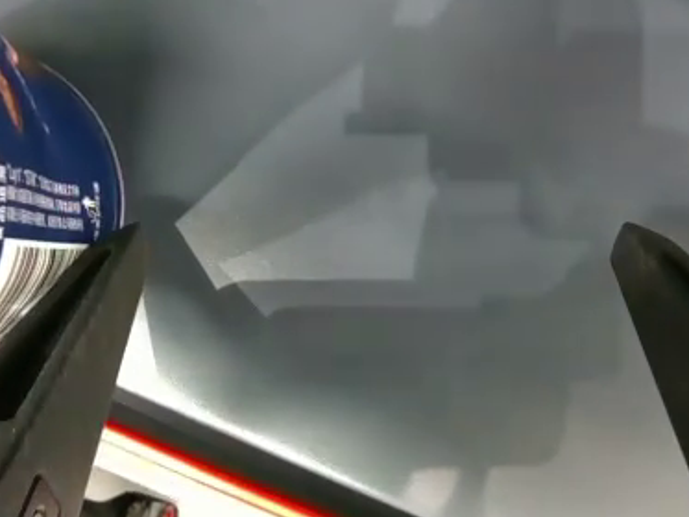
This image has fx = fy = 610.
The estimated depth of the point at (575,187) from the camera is 15.0 cm.
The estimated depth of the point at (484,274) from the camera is 14.7 cm.
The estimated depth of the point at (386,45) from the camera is 14.9 cm.
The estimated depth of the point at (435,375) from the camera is 14.4 cm.
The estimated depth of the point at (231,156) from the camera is 14.4 cm.
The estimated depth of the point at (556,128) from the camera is 15.1 cm.
